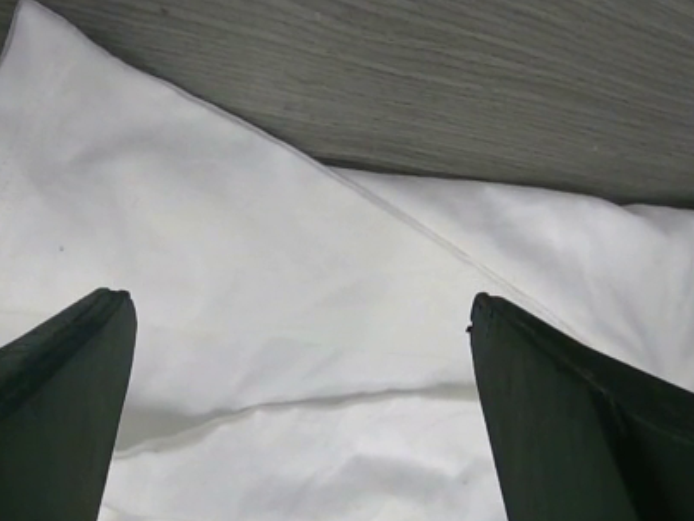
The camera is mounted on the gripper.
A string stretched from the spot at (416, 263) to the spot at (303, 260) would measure 53 mm.
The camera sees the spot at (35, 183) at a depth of 201 mm.
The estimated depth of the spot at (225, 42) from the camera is 224 mm.
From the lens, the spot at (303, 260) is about 277 mm away.
